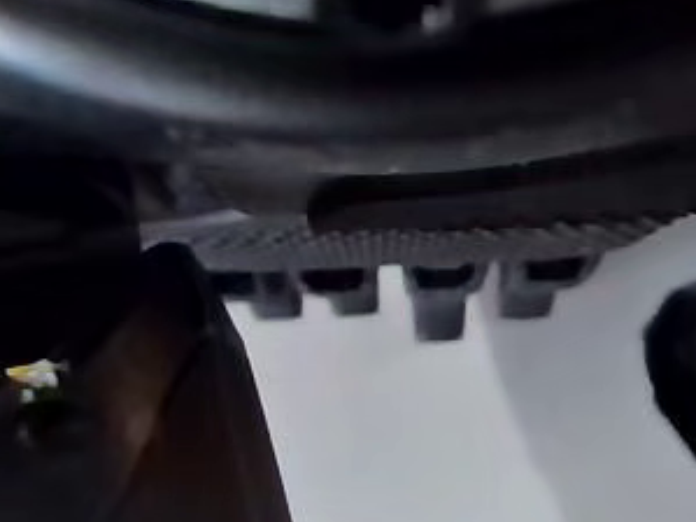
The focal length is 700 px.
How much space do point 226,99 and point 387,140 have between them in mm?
14

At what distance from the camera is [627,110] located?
0.209 ft

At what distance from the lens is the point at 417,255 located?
86 millimetres

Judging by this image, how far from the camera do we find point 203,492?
0.06 meters

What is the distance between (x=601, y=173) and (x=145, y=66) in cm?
4.2

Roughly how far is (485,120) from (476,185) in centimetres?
1.1

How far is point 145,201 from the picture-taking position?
0.07 m

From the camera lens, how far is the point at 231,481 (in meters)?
0.07

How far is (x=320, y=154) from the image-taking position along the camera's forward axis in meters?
0.07

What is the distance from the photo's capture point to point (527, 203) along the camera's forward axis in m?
0.07

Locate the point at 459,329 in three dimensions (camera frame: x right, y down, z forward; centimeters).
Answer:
(1.8, 1.1, 11.2)

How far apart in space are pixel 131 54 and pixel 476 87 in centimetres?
2.8

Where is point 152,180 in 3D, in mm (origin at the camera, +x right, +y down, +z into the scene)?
(-19, -8, 70)

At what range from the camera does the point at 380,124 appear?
0.205 ft

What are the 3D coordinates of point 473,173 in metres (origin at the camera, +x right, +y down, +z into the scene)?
(0.012, -0.008, 0.072)

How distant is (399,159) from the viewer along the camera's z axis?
0.216 feet

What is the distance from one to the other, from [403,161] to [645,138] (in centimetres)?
2.1
